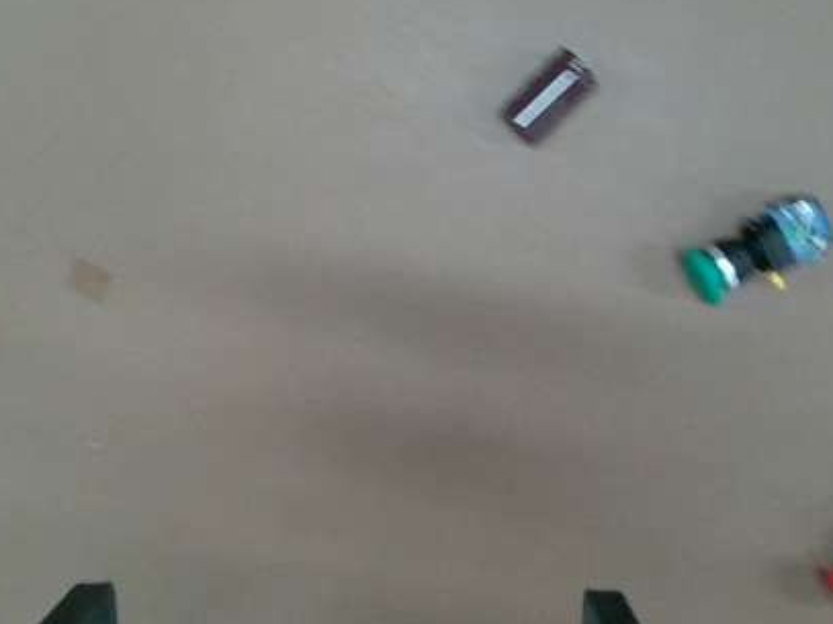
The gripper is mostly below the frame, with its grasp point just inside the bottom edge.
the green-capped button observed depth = 458 mm
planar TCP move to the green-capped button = 213 mm right, 62 mm up
